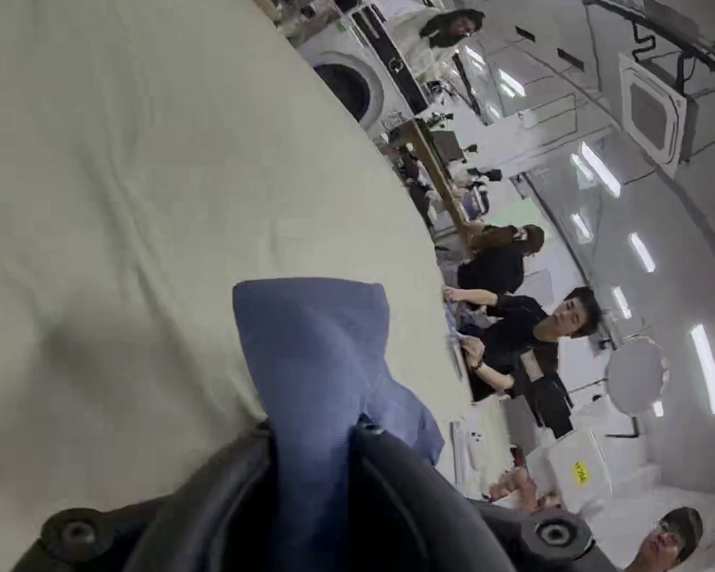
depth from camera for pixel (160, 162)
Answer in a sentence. The depth is 19.2 cm.
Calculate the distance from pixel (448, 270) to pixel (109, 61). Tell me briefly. approx 186.2 cm
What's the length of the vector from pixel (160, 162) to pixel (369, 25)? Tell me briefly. About 123.1 cm.
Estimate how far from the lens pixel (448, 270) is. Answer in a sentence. The camera is 185.5 cm from pixel (448, 270).
